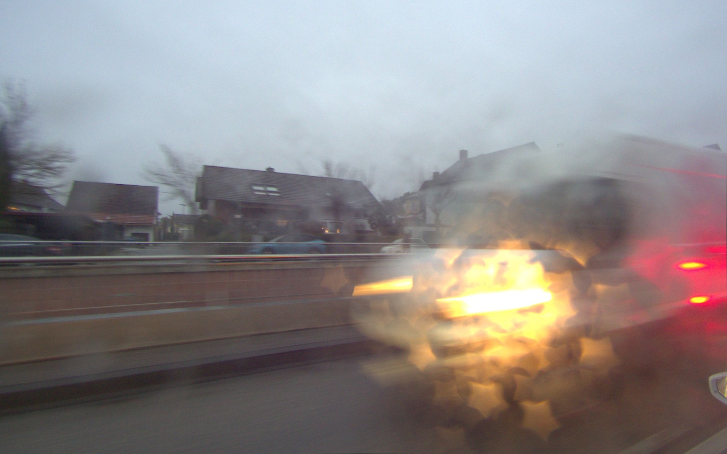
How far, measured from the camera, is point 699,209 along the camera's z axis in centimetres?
428

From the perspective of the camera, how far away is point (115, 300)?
1123 cm

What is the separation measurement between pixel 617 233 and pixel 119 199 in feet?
213

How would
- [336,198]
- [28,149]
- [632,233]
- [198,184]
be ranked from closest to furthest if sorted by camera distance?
[632,233], [198,184], [336,198], [28,149]

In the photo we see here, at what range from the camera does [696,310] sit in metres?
4.03

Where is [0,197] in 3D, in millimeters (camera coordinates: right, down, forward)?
(-18298, -1534, 18654)

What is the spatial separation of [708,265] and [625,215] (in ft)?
4.47

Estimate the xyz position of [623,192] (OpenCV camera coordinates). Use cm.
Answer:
(255, -35, 368)

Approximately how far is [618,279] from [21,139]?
26.2 meters

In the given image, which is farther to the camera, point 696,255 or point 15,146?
point 15,146

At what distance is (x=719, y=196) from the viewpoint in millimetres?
4554

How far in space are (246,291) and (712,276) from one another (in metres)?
12.2

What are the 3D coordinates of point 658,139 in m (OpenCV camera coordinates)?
(3.20, -0.95, 4.08)

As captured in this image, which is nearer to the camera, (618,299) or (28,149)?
(618,299)

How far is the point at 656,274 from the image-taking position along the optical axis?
3.64 meters

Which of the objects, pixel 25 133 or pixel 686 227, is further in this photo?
pixel 25 133

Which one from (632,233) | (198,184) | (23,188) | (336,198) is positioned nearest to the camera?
(632,233)

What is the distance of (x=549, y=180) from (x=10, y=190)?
994 inches

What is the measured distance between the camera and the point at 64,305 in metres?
10.6

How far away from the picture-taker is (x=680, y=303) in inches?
152

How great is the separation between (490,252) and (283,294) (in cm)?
1116

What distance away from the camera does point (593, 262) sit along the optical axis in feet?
10.5

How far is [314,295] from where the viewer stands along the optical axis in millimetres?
14428
